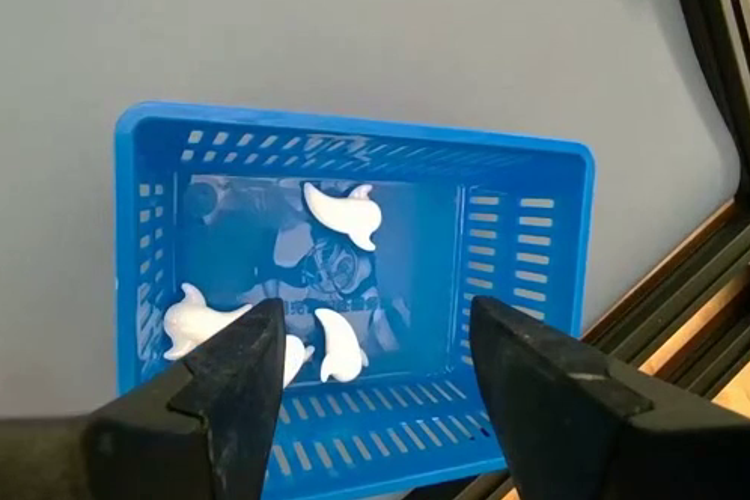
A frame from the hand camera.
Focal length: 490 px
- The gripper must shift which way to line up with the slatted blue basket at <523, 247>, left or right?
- Right
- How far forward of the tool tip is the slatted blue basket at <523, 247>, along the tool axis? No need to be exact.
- 8cm
